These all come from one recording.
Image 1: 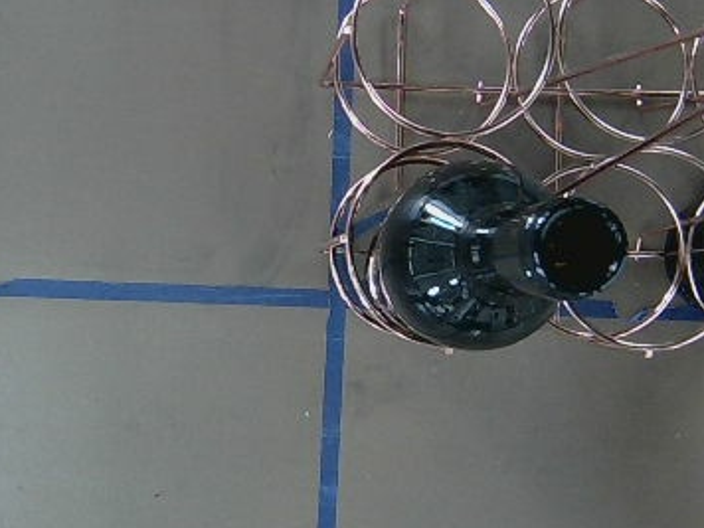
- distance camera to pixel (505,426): 20.0 inches
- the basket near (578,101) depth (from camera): 19.7 inches
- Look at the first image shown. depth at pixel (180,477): 19.2 inches
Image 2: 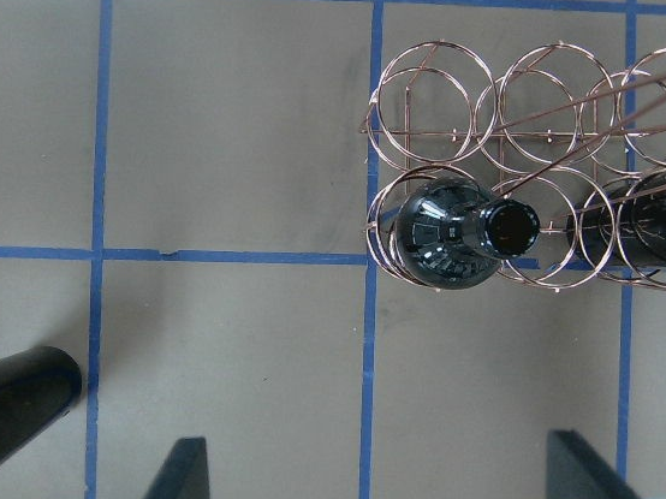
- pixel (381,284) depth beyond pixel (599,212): 2.6 inches
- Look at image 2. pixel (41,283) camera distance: 19.5 inches
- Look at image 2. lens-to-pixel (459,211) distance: 12.4 inches
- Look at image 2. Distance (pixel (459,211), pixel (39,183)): 14.9 inches
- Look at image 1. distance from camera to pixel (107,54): 19.0 inches
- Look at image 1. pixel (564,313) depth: 20.2 inches
